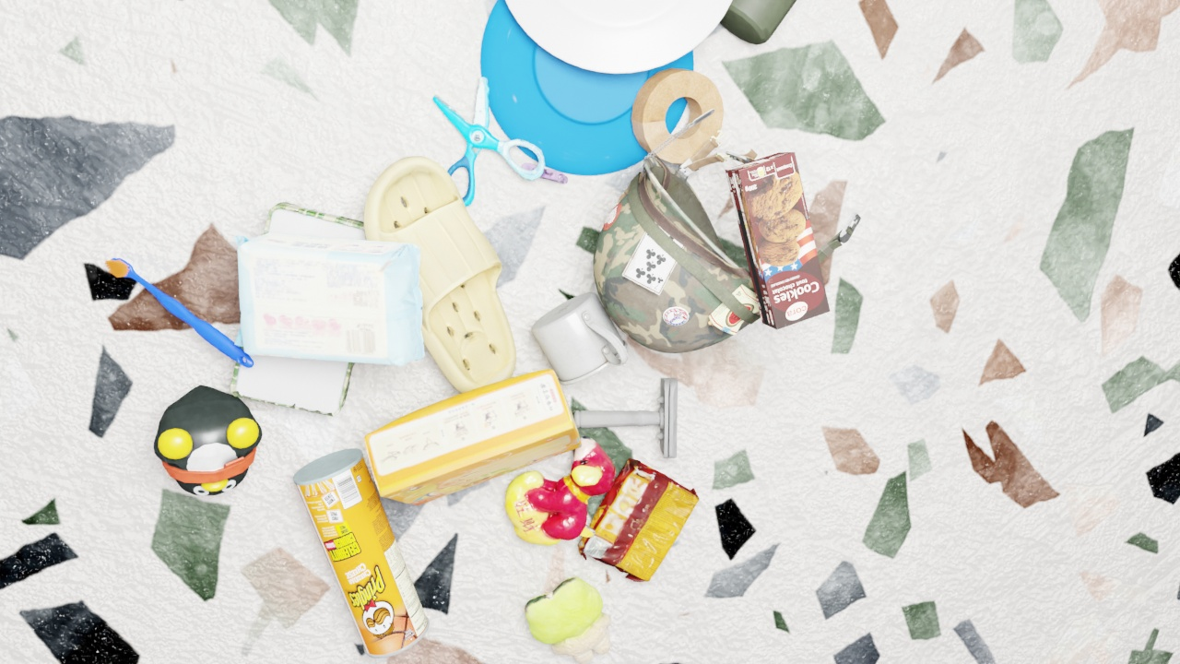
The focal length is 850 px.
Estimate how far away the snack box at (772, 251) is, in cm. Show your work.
Edge pixels: (760, 158), (798, 322)
True size across the view ≈ 14.4 cm
Size in the image = √((798 - 760)² + (322 - 158)²) = 168 px
Depth = focal length × true size / size in the image = 850 × 14.4 / 168 = 72.9 cm
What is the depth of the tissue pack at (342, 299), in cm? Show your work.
Edge pixels: (238, 293), (422, 306)
True size across the view ≈ 17.4 cm
Size in the image = √((422 - 238)² + (306 - 293)²) = 184 px
Depth = focal length × true size / size in the image = 850 × 17.4 / 184 = 80.4 cm
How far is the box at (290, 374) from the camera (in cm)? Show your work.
Edge pixels: (329, 214), (286, 407)
True size across the view ≈ 20.3 cm
Size in the image = √((329 - 286)² + (407 - 214)²) = 198 px
Depth = focal length × true size / size in the image = 850 × 20.3 / 198 = 87.1 cm
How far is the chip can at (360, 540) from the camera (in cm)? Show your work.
Edge pixels: (323, 455), (405, 648)
True size across the view ≈ 22.6 cm
Size in the image = √((405 - 323)² + (648 - 455)²) = 210 px
Depth = focal length × true size / size in the image = 850 × 22.6 / 210 = 91.5 cm
